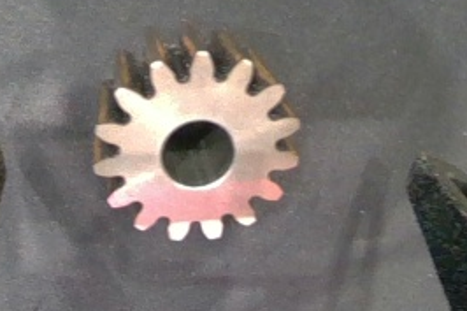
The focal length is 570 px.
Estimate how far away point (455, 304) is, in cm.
10.7
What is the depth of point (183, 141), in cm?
12.6
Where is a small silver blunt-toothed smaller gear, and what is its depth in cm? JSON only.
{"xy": [188, 102], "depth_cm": 11.1}
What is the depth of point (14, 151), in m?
0.139
